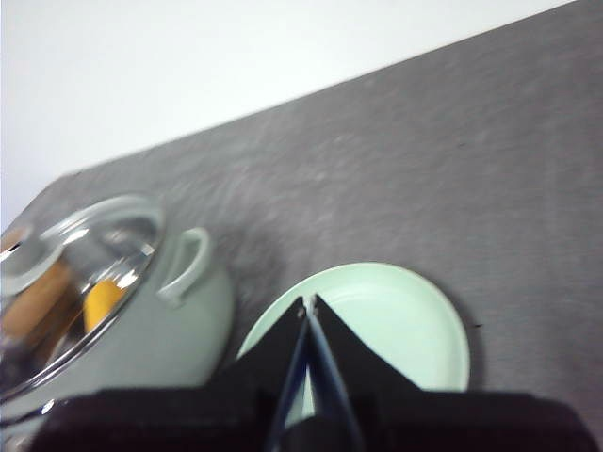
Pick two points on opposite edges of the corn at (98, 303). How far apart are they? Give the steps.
Physical span ≈ 4.8 cm
Opposite edges: (84, 320), (116, 284)
Apparent span = √((116 − 84)² + (320 − 284)²) = 48 px
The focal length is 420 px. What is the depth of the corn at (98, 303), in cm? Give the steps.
Distance = focal length × physical span ÷ apparent span = 420 × 4.8 ÷ 48 = 42.0 cm
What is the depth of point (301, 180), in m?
0.599
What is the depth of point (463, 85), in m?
0.586
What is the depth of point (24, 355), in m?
0.432
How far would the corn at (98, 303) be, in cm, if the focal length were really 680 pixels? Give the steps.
Distance = focal length × physical span ÷ apparent span = 680 × 4.8 ÷ 48 = 68.0 cm
